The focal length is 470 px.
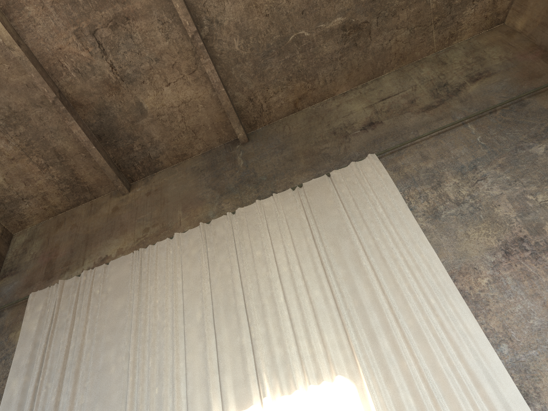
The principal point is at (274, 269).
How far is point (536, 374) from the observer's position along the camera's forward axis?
555cm

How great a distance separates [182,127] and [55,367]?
598 cm

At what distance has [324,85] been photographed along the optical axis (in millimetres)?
10858

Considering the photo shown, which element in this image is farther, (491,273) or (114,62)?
(114,62)

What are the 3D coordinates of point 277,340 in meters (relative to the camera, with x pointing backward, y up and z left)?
(-6.98, -1.05, -0.05)

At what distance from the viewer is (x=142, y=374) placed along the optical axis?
743cm

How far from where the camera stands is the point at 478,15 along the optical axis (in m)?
10.3

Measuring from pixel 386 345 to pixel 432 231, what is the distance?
7.34 feet

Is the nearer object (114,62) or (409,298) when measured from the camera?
(409,298)

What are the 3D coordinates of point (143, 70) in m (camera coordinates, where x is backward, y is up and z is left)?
(-9.95, 4.19, 2.77)

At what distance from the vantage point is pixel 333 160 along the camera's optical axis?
9.53 meters

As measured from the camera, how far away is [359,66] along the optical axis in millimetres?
10669

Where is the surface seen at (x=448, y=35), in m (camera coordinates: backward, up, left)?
(-10.52, 5.23, -3.89)

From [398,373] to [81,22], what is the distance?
870cm

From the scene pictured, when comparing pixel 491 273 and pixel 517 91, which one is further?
pixel 517 91

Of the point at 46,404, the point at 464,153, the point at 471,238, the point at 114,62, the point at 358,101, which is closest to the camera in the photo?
the point at 471,238

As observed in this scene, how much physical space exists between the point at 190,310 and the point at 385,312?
3298 millimetres

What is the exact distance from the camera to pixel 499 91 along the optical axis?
9081 mm

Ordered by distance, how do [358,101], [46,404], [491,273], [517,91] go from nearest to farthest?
[491,273], [46,404], [517,91], [358,101]

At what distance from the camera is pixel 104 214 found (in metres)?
11.3

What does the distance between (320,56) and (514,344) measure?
748cm

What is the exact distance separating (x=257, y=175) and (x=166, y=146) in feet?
8.69

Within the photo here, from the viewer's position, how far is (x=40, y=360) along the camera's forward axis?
844 centimetres
